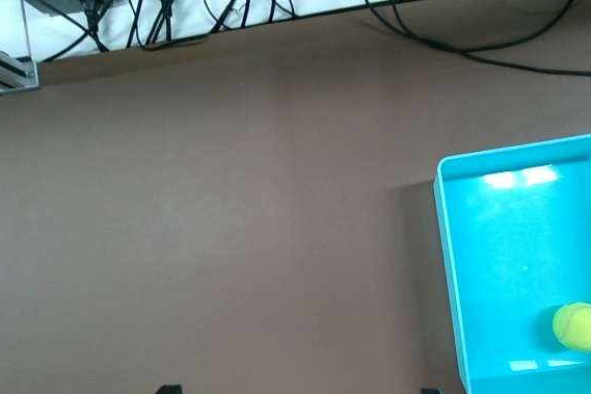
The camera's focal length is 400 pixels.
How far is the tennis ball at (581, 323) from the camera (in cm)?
52.8
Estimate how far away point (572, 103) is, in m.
0.563
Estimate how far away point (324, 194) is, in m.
0.597
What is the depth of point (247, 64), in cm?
60.6
